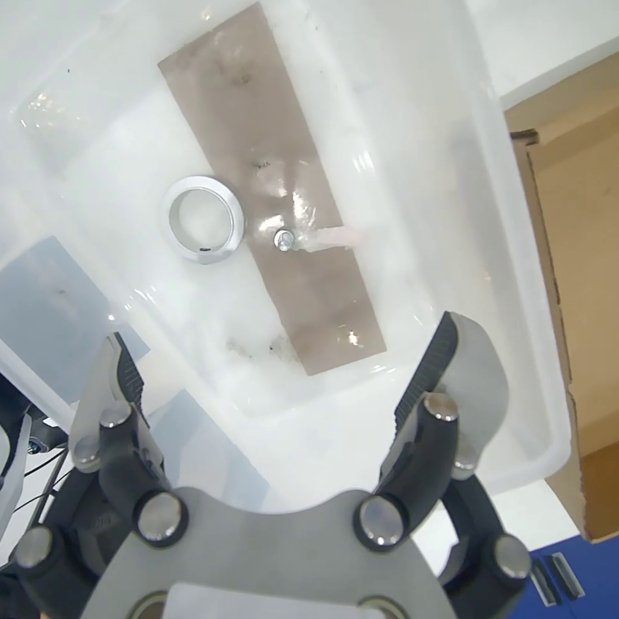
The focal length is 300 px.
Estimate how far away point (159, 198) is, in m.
0.181
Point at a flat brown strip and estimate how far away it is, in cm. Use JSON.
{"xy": [268, 123], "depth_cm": 16.2}
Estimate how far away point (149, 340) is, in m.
0.224
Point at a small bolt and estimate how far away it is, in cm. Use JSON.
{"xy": [285, 238], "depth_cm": 18.7}
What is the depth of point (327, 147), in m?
0.166
